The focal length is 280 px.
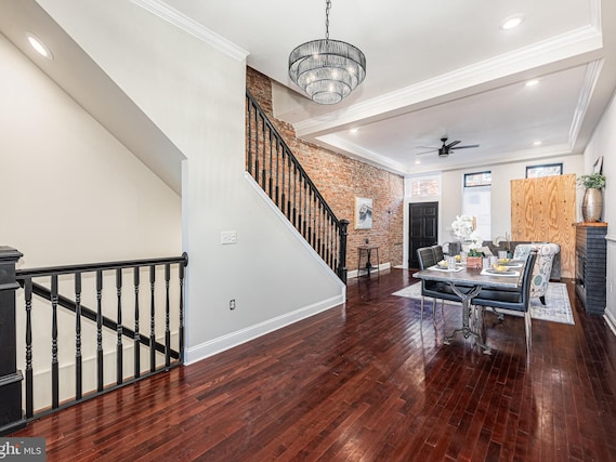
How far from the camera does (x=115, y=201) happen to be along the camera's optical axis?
376 cm

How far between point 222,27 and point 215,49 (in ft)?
0.79

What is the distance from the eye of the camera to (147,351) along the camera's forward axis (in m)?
4.15

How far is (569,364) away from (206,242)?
12.3ft

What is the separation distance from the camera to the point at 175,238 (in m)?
4.40

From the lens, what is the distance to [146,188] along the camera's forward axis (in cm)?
404

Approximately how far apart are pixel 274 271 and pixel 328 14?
9.17 feet

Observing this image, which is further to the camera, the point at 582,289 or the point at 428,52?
the point at 582,289

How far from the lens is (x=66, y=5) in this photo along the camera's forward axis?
7.06ft

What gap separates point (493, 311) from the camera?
14.3ft

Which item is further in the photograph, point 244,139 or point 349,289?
point 349,289

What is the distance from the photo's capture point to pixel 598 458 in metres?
1.57

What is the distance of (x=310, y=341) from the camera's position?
3.30m

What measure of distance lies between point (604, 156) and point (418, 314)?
3685mm

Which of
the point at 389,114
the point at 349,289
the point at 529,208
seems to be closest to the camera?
the point at 389,114

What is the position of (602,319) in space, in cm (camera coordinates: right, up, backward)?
(407, -123, -378)

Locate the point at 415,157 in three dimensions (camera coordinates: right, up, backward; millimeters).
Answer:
(3051, 2084, -7949)

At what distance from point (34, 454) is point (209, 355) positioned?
4.48ft

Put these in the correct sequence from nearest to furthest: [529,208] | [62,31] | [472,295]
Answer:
[62,31], [472,295], [529,208]

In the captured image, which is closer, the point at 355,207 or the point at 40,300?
the point at 40,300

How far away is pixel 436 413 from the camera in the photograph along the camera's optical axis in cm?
199

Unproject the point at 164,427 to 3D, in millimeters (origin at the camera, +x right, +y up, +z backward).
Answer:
(-955, -1313, -1921)

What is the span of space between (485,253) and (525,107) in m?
2.78
